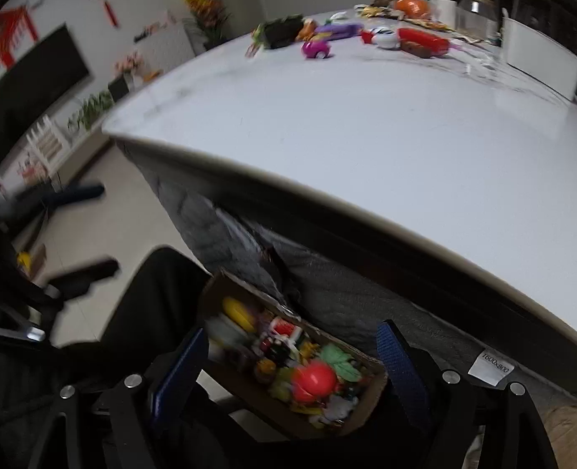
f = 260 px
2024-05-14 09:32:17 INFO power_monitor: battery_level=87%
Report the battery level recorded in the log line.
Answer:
The battery level recorded is 87%.
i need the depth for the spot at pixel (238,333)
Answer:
637 millimeters from the camera.
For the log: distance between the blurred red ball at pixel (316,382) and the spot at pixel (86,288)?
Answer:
Close to 525 millimeters.
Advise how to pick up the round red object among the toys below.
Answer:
Grip it gently around its sides.
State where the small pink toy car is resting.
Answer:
On the white tabletop.
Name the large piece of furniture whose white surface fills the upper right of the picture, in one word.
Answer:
Table
